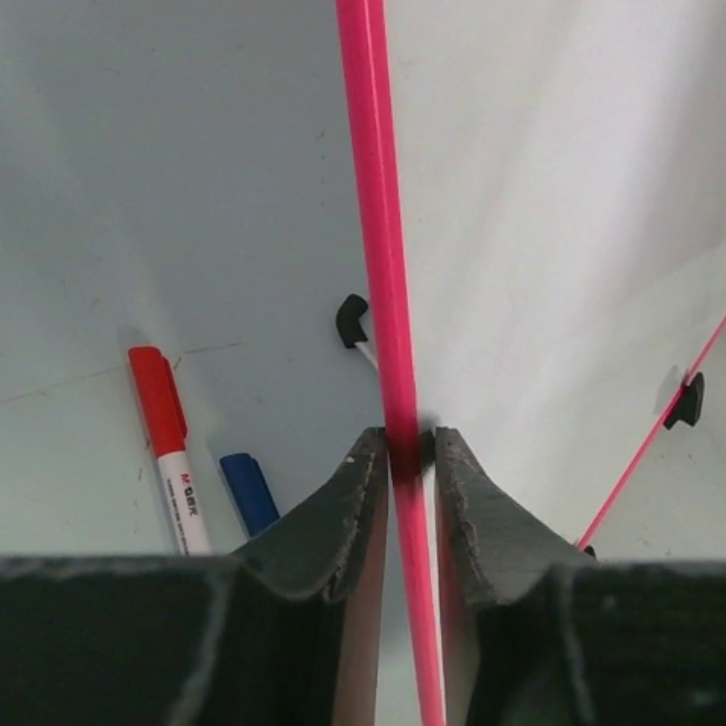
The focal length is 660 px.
The red-capped marker at pixel [163, 428] is, relative to the gripper in this image, on the left.
If the robot picked up the red-capped marker at pixel [163, 428], it would carry it to the large glossy white rectangular whiteboard at pixel [592, 226] by moving it to the right in the frame.
Sliding the large glossy white rectangular whiteboard at pixel [592, 226] over to the red-capped marker at pixel [163, 428] would move it in the image in this vertical direction: down.
